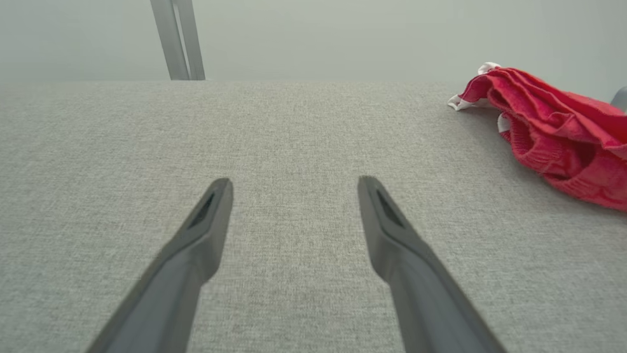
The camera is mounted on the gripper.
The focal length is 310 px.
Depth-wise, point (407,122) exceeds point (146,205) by 100 millimeters.
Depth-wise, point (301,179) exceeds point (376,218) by 126 millimeters.
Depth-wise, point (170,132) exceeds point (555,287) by 79 millimeters.
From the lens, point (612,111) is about 185 millimeters away.
